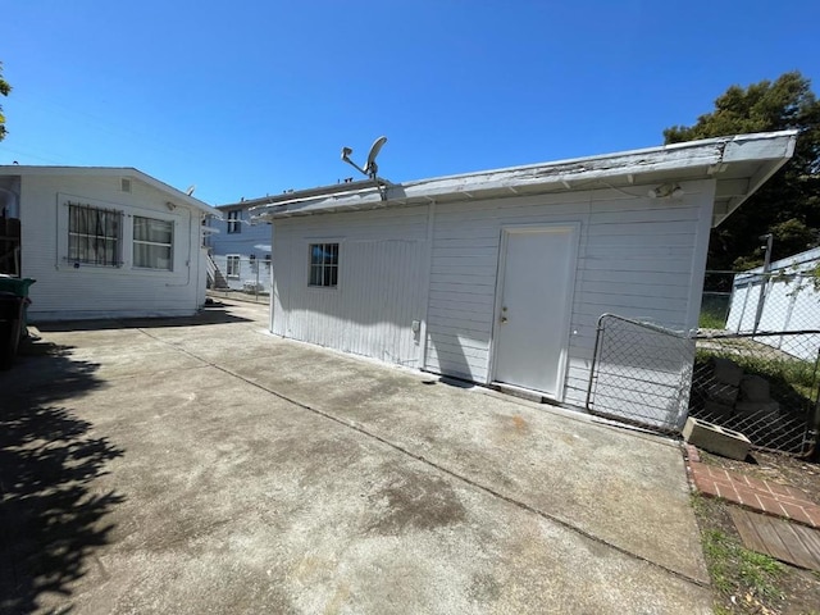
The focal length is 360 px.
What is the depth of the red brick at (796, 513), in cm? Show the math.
Edges: (782, 505), (814, 505)
Actual size ≈ 21.8 cm
Apparent size = 814 - 782 = 32 px
Depth = focal length · actual size / apparent size = 360 · 21.8 / 32 = 245.2 cm
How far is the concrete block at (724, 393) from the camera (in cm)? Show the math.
Edges: (705, 390), (737, 399)
Actual size ≈ 35.6 cm
Apparent size = √((737 - 705)² + (399 - 390)²) = 33 px
Depth = focal length · actual size / apparent size = 360 · 35.6 / 33 = 388.4 cm
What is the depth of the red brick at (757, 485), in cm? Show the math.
Edges: (744, 480), (770, 488)
Actual size ≈ 21.5 cm
Apparent size = √((770 - 744)² + (488 - 480)²) = 27 px
Depth = focal length · actual size / apparent size = 360 · 21.5 / 27 = 286.7 cm
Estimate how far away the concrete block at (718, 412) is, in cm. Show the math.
Edges: (704, 407), (731, 416)
Actual size ≈ 32.2 cm
Apparent size = √((731 - 704)² + (416 - 407)²) = 28 px
Depth = focal length · actual size / apparent size = 360 · 32.2 / 28 = 414.0 cm
